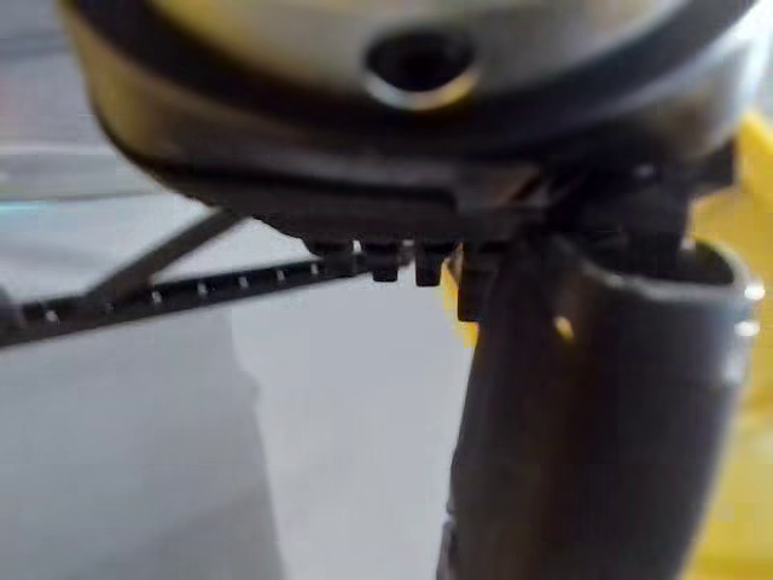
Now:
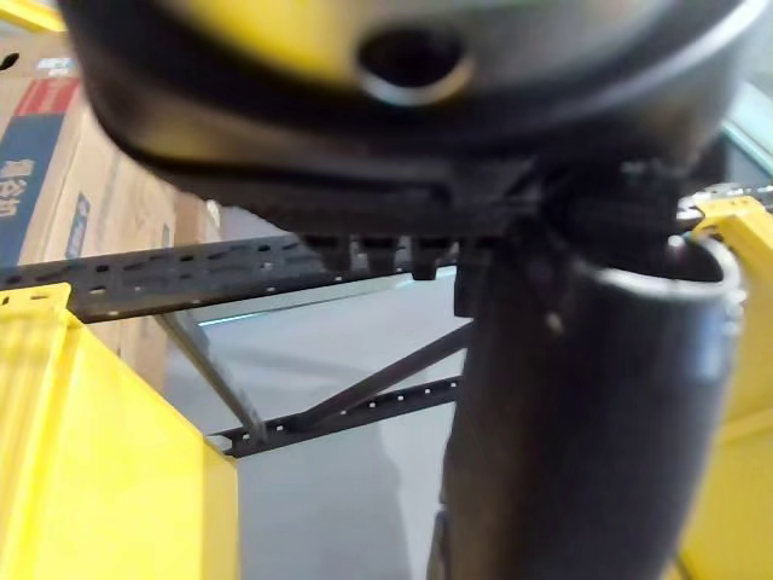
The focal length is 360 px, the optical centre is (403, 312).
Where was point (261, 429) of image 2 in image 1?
[8, 305]
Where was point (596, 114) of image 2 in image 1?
on the gripper
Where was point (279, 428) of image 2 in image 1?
[48, 310]
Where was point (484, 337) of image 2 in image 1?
on the gripper
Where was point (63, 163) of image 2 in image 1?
out of view
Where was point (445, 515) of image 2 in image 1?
on the gripper
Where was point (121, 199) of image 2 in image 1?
out of view
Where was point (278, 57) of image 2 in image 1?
moved
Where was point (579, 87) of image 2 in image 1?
on the gripper
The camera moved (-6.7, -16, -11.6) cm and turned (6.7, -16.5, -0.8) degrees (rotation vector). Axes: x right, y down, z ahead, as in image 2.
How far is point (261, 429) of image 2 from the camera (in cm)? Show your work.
Match in image 1: (8, 305)
Lens distortion: small
With the camera's turn undone = (8, 305) rotated by (-6.7, 16.5, 0.8) degrees = (184, 341)
Disparity in y = 341 − 429 = -88 px
Pixels from centre = 341 − 312 = 29 px
Depth = (focal length × move down − pixels from centre × move ahead) / disparity = (360 × (-16) − 29 × (-11.6)) / (-88) = (-5760 − (-336.4)) / (-88) = -5423.6 / (-88) = 61.6 cm
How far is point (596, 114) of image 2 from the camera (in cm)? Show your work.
Match in image 1: it moves with the camera, so can't triangulate
Estimated depth ≈ 4.2 cm
